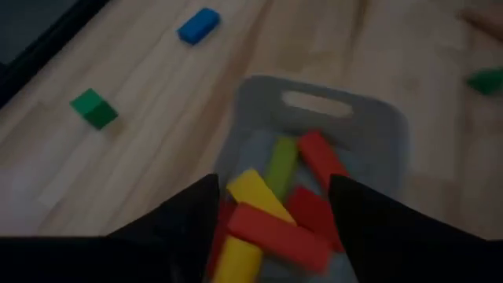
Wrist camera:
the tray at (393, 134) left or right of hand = Right
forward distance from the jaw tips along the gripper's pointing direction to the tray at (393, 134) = 4 inches
